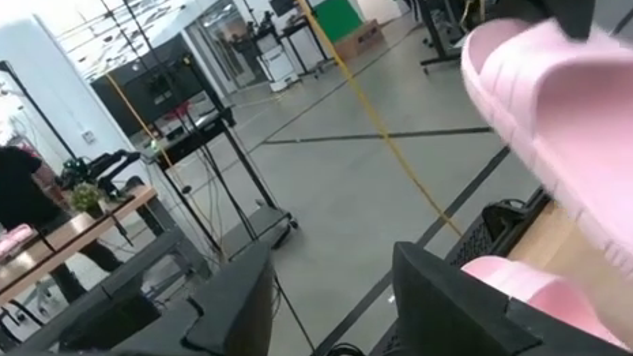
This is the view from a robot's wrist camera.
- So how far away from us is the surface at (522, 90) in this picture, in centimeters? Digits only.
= 29.6
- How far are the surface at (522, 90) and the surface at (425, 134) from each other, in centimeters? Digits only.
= 316.9
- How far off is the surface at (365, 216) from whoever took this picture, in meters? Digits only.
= 2.798
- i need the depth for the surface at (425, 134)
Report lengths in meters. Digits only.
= 3.379
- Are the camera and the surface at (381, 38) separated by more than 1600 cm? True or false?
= False
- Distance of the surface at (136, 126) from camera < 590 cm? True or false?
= True
